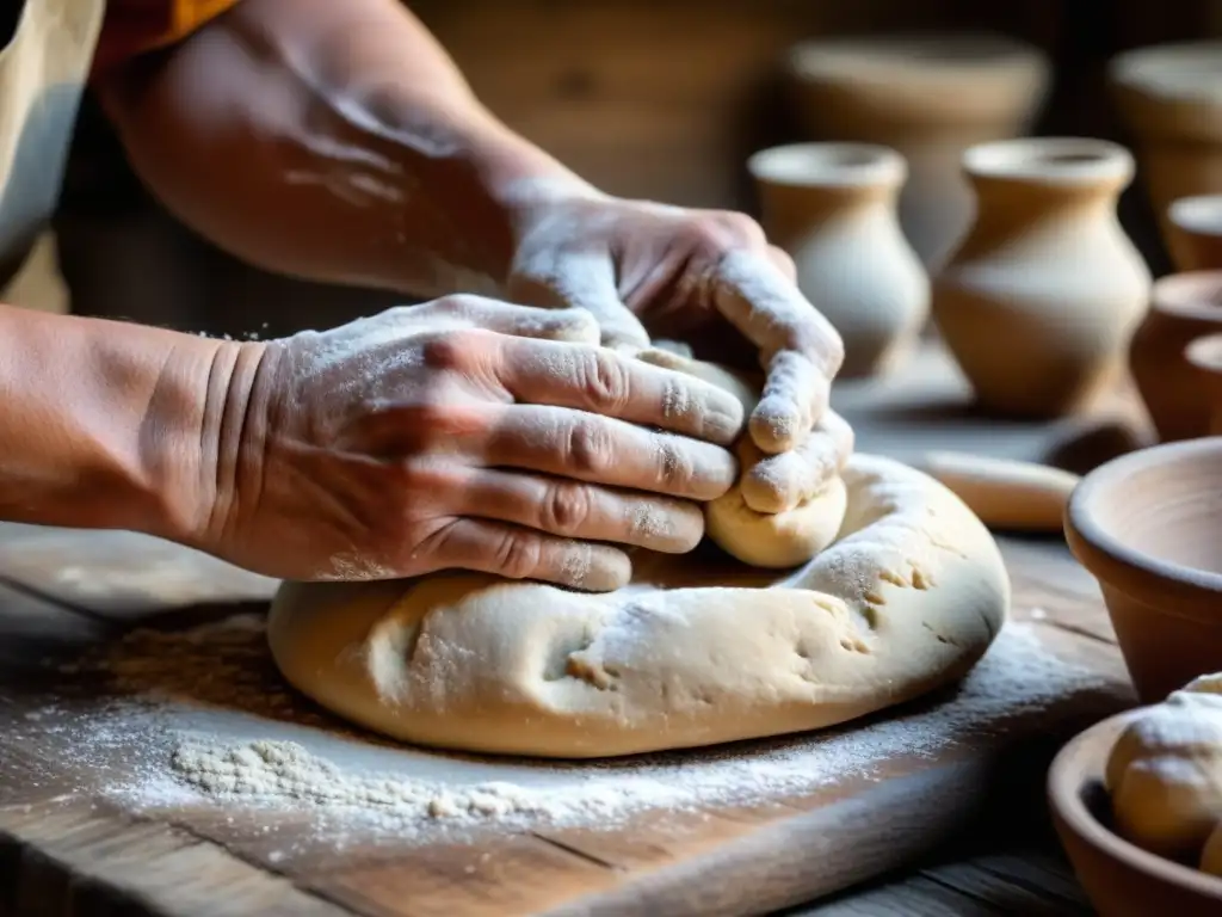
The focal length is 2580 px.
**Question:** 50 cm — is the spot at pixel column 302, row 751 closer than that to the camera?
**Answer:** No

**Question:** Using depth, how far is the spot at pixel column 302, row 751 from the spot at pixel column 1179, row 503?
**Answer:** The spot at pixel column 302, row 751 and the spot at pixel column 1179, row 503 sit about 35.5 cm from each other.

**Question:** quick q: the terracotta jug at column 1041, row 276 under 400 cm from the cam?
**Answer:** Yes

